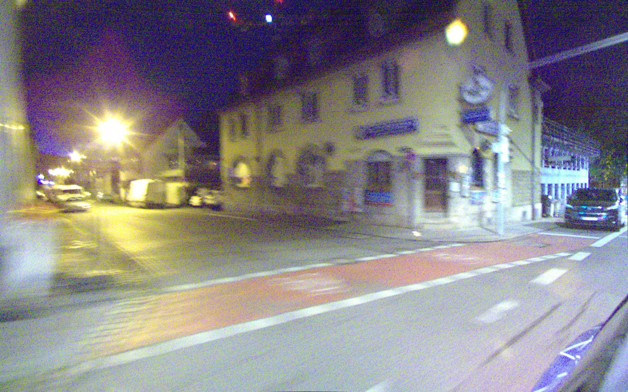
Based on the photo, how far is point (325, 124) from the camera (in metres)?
15.9

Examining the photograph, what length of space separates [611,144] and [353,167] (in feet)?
242

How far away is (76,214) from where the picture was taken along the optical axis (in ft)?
78.8

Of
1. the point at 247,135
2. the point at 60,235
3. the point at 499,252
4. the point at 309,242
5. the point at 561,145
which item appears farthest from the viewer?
the point at 561,145

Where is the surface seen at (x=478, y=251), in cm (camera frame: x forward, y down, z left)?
(823, 144, -427)

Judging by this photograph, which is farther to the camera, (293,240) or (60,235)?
(60,235)

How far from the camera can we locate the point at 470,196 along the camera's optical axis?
1262 cm

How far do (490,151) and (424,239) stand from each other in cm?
647

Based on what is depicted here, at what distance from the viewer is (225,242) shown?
31.6 feet

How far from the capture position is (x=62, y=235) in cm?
1230

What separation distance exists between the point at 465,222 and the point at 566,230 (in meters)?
4.34

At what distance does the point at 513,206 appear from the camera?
15.9m

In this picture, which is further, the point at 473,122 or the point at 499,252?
the point at 473,122

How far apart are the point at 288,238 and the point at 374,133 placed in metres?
5.91

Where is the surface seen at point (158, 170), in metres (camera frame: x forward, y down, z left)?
(45.33, -2.99, 21.10)

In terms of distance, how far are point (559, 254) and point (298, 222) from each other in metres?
9.56

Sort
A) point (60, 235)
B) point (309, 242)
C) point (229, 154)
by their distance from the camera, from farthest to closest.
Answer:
point (229, 154) → point (60, 235) → point (309, 242)

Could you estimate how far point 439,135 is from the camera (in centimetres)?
1175

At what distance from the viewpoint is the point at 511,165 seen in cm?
1563

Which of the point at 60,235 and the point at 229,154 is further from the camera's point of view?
the point at 229,154

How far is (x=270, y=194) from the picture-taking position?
19914 mm

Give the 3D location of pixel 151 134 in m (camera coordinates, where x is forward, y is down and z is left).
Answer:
(48.27, -8.28, 23.57)

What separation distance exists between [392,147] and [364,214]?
300cm
